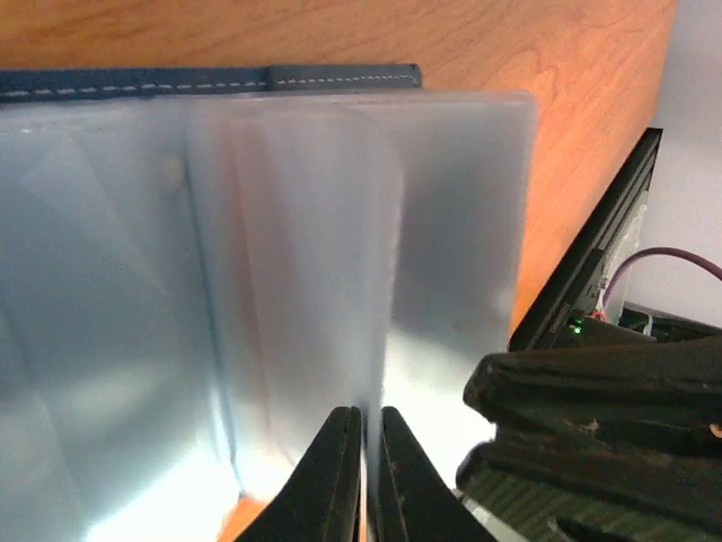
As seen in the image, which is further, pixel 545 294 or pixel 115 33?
pixel 545 294

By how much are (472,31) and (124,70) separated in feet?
0.387

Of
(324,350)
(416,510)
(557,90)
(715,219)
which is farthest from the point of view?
(715,219)

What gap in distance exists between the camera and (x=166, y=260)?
7.9cm

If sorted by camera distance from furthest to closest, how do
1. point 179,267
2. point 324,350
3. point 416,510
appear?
point 324,350
point 179,267
point 416,510

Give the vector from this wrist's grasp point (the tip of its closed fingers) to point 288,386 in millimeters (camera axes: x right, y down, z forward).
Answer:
(-18, -7, 11)

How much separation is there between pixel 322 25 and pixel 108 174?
0.060 metres

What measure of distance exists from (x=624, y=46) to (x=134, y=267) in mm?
347

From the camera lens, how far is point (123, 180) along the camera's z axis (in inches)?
2.72

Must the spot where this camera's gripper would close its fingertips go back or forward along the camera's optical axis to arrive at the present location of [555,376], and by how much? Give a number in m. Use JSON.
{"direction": "back", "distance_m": 0.024}

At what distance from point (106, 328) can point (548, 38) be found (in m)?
0.212

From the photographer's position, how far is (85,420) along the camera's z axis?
7.4 centimetres

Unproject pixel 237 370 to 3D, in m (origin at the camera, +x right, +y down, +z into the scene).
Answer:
(-0.027, 0.022, 0.100)

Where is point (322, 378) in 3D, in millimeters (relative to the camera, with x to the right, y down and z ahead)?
(-8, 25, 104)

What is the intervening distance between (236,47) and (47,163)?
0.139 feet

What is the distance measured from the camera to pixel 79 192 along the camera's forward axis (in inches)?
2.54

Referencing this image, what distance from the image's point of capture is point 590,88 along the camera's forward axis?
0.265 m

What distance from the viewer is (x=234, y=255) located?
0.089m

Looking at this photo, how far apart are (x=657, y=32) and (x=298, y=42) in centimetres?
40.0

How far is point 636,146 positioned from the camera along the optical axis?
0.460 meters

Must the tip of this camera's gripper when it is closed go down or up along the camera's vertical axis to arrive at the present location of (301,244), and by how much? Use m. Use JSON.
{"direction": "up", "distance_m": 0.041}

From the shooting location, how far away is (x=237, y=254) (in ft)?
0.292

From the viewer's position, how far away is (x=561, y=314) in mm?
322

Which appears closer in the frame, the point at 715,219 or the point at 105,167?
the point at 105,167

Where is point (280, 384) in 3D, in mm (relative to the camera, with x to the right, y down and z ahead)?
(-18, 27, 106)

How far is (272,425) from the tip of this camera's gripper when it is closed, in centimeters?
2.7

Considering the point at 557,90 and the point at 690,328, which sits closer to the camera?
the point at 557,90
